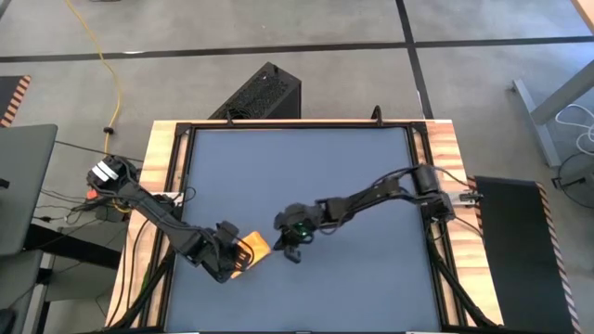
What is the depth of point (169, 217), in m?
0.705
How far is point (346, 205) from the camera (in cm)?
79.1
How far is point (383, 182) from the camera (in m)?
0.722
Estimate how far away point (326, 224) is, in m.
0.806
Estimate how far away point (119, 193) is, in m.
0.653
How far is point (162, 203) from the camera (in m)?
0.891
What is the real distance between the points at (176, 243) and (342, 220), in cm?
42.6
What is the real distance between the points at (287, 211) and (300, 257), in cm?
17.2
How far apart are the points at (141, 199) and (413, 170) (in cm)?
65.1
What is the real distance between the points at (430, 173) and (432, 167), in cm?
2.0
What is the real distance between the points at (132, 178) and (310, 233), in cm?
48.9
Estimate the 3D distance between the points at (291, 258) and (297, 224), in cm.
9.6
